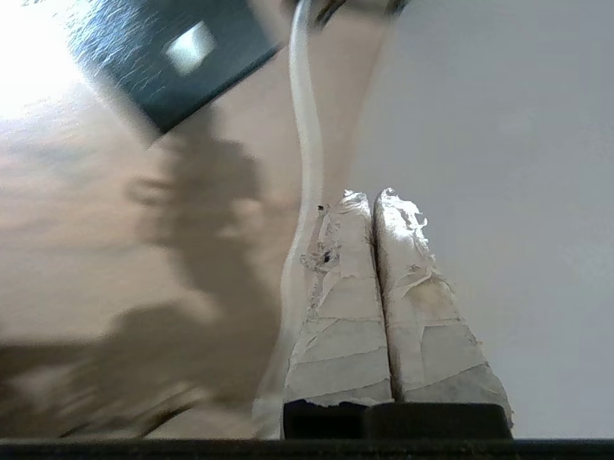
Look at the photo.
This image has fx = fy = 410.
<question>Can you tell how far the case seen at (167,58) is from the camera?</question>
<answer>40.2 cm</answer>
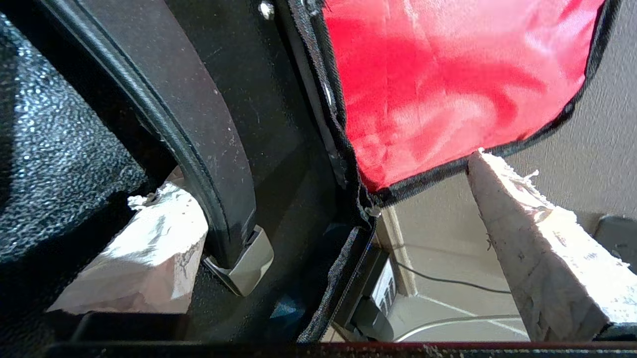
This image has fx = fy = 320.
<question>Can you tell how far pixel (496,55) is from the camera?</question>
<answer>19.3 cm</answer>
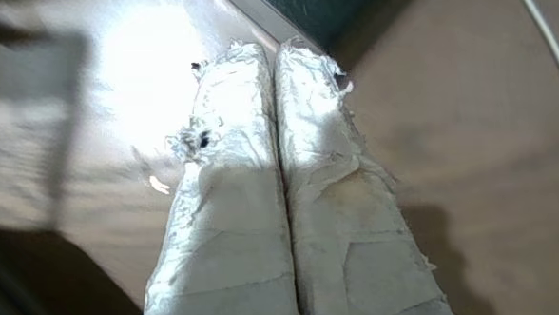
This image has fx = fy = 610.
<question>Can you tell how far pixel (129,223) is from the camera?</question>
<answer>64.3 cm</answer>
